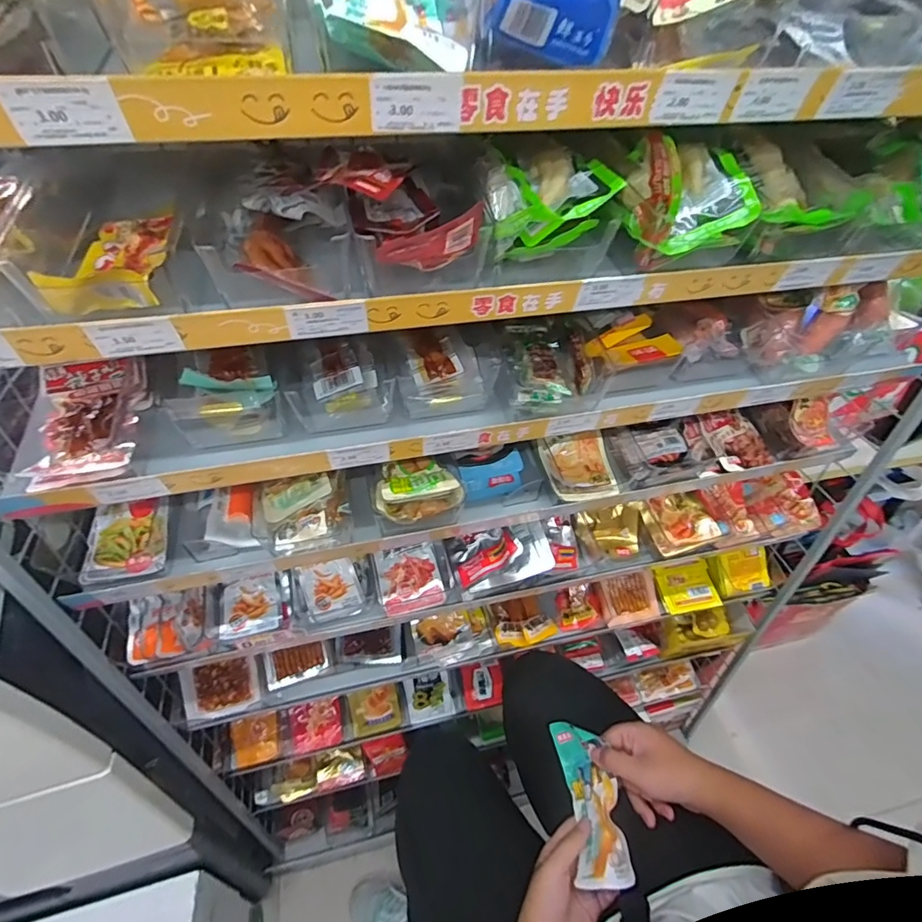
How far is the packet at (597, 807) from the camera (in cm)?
56.7
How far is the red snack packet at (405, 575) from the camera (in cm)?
62.6
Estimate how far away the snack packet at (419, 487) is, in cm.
50.0
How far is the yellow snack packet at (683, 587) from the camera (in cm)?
80.1
